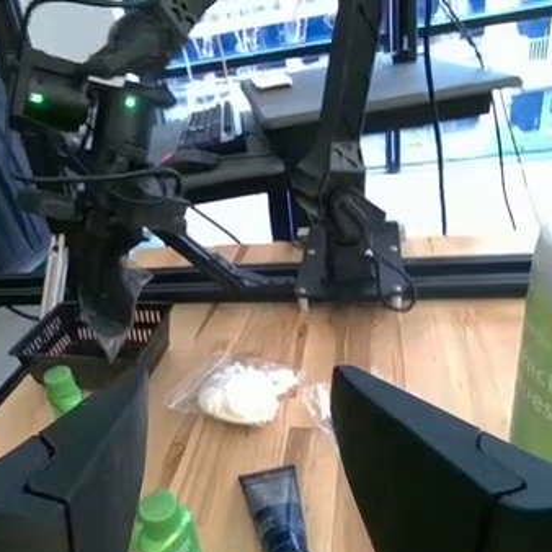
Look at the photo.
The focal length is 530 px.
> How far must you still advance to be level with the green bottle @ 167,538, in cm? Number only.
13.2
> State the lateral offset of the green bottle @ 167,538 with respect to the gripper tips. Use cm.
left 2.8
